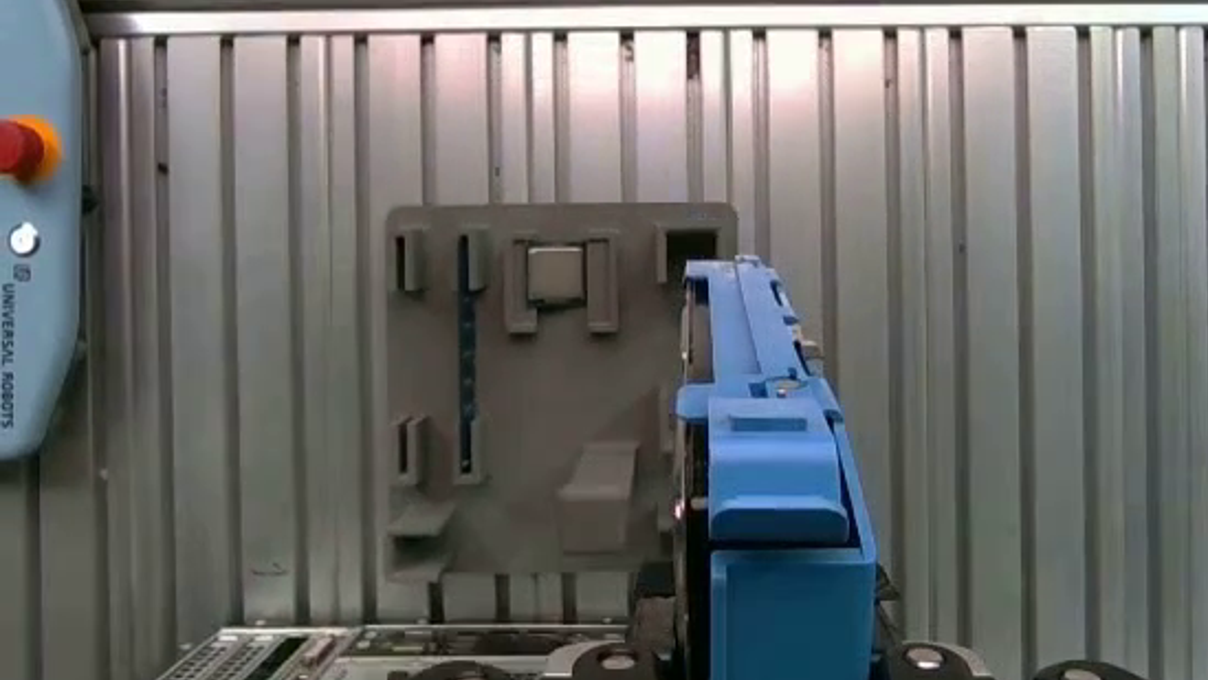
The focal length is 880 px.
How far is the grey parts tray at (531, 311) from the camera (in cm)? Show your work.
Actual size ≈ 21.8 cm
Edges: (559, 205), (559, 571)
Size in the image = 571 − 205 = 366 px
Distance = focal length × actual size / size in the image = 880 × 21.8 / 366 = 52.4 cm
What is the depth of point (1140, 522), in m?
0.534
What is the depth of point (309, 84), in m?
0.522
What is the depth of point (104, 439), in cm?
52.3
